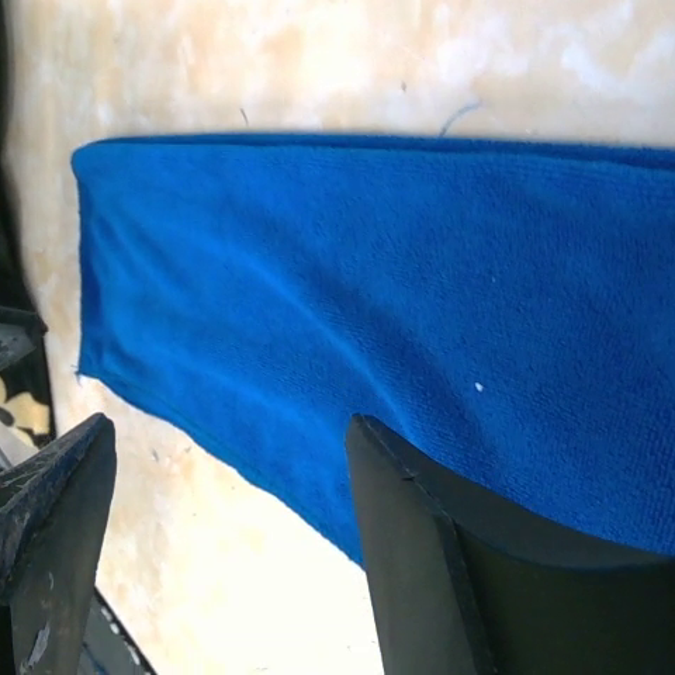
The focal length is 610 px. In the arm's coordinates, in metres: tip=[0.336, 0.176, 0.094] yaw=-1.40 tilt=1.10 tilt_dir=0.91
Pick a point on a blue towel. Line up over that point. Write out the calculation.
Blue towel: pixel (563, 303)
Where the gripper would land: (419, 386)
Error right in the image ≈ 0.043 m
Error up in the image ≈ 0.030 m
Image right, in the arm's axes = (cos(yaw), sin(yaw)) = (cos(-1.40), sin(-1.40)) = (0.170, -0.985)
Image up, in the arm's axes = (-sin(yaw), cos(yaw)) = (0.985, 0.170)
Move = error right × image right + error up × image up = 0.043 × (0.170, -0.985) + 0.030 × (0.985, 0.170) = (0.037, -0.037) m
New position = tip + move = (0.336, 0.176) + (0.037, -0.037) = (0.373, 0.139) m
Distance to move = √(0.037² + (-0.037)²) = 0.052 m
Lined up to begin with (within 0.02 m)? 0.052 ≥ 0.02, so no
